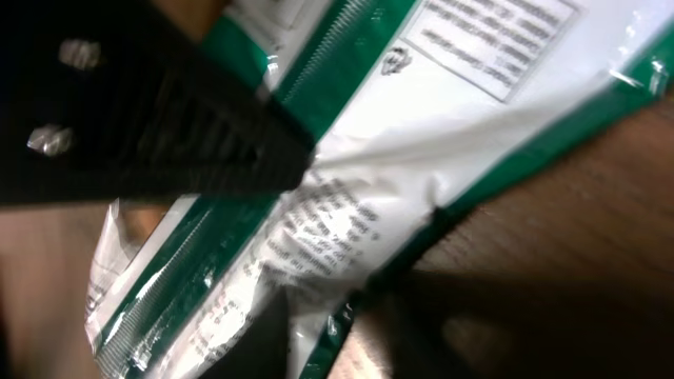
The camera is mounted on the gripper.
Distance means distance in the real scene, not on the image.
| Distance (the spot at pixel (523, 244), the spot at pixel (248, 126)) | 3 in |
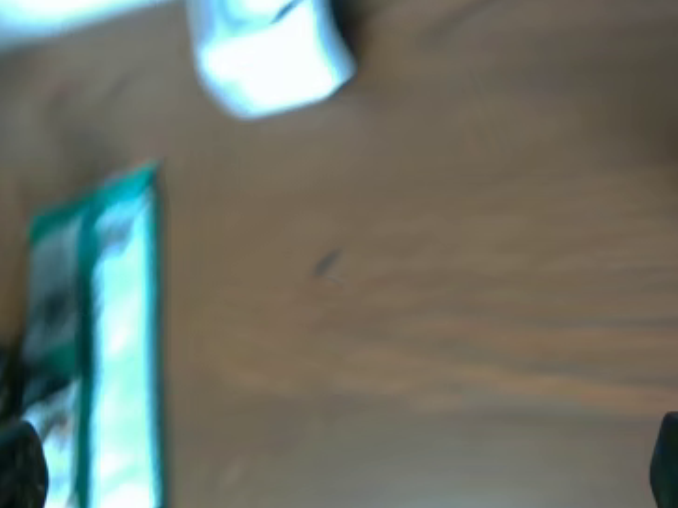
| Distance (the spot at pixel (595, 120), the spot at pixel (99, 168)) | 16 in |
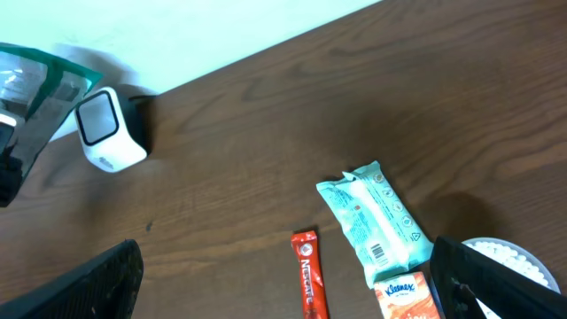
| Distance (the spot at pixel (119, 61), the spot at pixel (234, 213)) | 13 in |
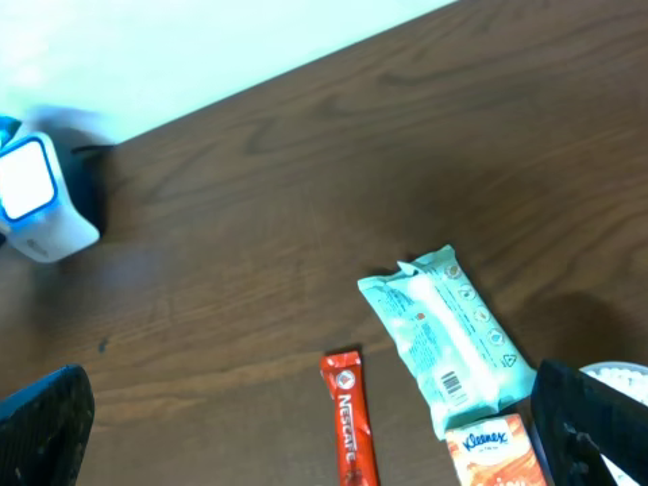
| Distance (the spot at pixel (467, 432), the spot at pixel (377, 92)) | 14 in |
